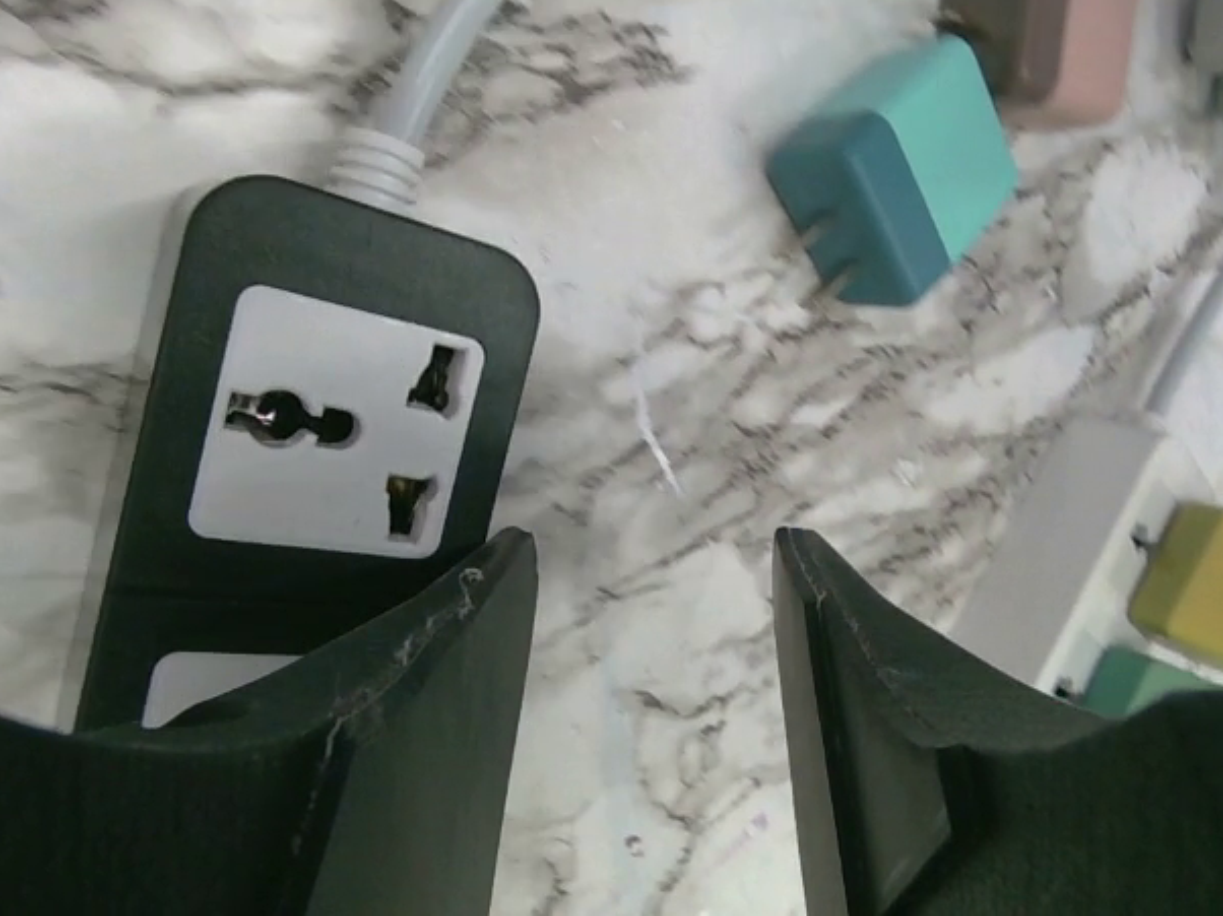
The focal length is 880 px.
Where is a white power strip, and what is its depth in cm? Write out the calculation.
Location: (1043, 620)
Edges: (1074, 423), (1092, 670)
Size in the image = √((1092 - 1074)² + (670 - 423)²) = 248 px
True size ≈ 7.2 cm
Depth = focal length · true size / size in the image = 880 · 7.2 / 248 = 25.5 cm
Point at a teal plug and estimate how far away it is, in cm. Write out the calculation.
Location: (892, 169)
Edges: (811, 255), (987, 93)
Size in the image = √((987 - 811)² + (255 - 93)²) = 239 px
True size ≈ 5.1 cm
Depth = focal length · true size / size in the image = 880 · 5.1 / 239 = 18.8 cm
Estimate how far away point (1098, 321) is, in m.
0.27
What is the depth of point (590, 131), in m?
0.17
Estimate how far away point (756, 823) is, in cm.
22.6
